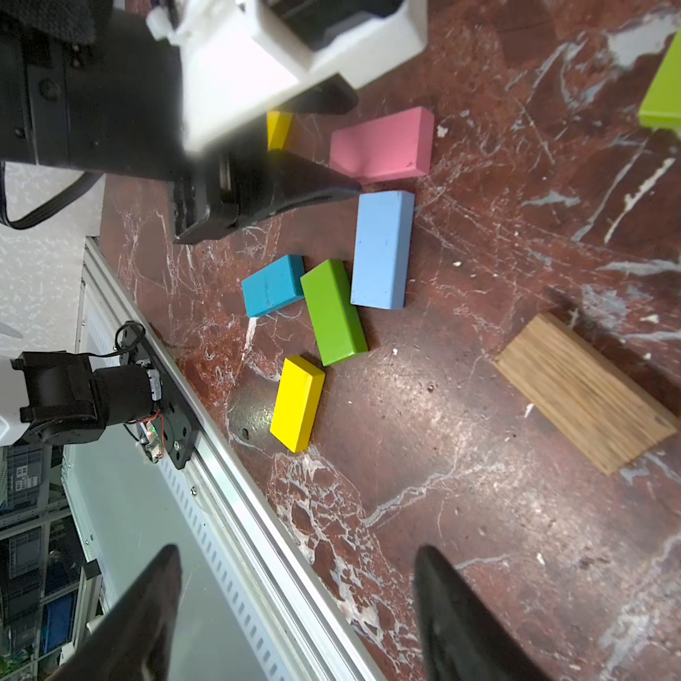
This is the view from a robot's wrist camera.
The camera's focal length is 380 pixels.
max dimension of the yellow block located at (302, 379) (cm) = 6.4
